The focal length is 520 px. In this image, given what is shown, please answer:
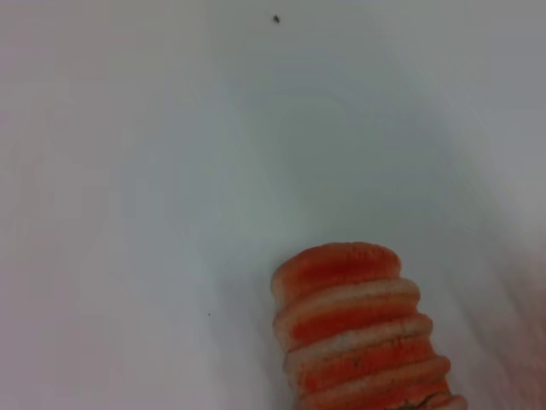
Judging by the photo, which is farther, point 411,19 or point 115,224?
point 411,19

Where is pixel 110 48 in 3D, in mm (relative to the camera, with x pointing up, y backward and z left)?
(81, -266, 80)

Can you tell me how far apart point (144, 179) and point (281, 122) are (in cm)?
7.6

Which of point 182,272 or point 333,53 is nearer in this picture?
point 182,272

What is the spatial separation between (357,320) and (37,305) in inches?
4.85

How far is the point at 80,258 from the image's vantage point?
0.216 metres

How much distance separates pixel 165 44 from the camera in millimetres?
274

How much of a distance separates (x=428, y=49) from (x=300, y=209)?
0.454 feet

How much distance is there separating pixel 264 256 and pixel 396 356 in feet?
0.245

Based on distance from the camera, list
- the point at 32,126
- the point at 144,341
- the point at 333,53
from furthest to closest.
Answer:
the point at 333,53 > the point at 32,126 > the point at 144,341

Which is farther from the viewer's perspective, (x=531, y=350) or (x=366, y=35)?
(x=366, y=35)

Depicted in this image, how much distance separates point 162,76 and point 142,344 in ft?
0.440

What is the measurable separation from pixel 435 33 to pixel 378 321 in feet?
0.671

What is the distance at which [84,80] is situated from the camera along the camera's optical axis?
0.255 meters

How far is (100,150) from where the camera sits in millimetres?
240

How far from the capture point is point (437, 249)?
0.820 ft

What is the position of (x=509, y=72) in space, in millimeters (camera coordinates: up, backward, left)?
(81, -314, -145)

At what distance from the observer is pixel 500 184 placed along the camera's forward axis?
10.84 inches

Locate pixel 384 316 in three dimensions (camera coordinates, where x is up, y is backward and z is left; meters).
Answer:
(-0.039, -0.187, -0.042)

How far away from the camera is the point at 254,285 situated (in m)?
0.225

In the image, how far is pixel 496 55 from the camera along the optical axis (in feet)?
1.043

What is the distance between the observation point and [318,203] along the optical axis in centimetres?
24.9

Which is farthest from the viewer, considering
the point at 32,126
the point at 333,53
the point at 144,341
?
the point at 333,53
